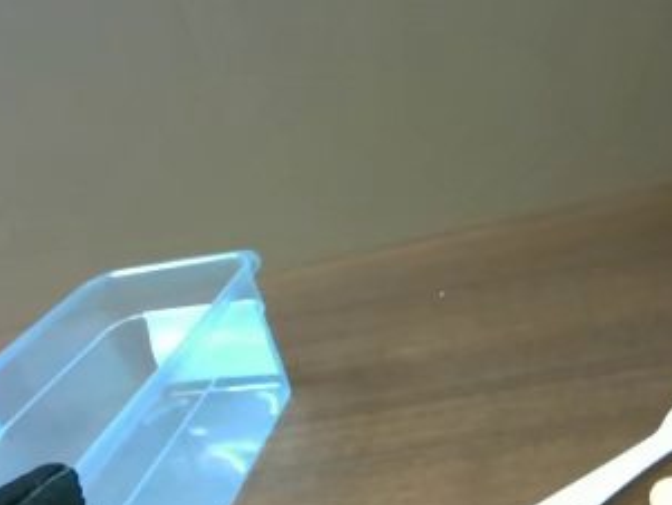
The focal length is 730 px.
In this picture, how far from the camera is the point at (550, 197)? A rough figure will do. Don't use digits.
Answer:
sixty-one centimetres
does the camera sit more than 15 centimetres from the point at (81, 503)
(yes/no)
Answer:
no
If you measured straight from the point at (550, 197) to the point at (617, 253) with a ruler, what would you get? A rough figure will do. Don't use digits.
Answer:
eleven centimetres
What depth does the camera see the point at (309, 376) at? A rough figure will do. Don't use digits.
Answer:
fifty centimetres
